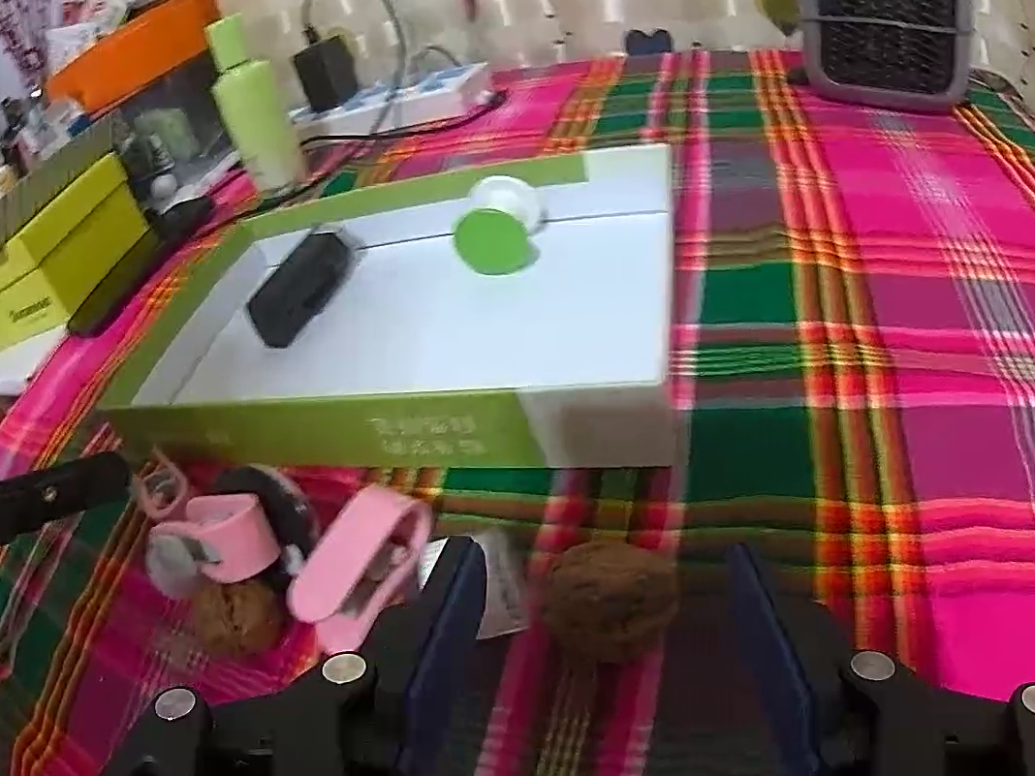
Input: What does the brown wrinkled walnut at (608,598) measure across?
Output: Approx. 1.2 inches.
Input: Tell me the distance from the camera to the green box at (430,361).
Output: Approx. 8.8 inches.
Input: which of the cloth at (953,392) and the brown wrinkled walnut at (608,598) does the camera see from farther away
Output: The cloth.
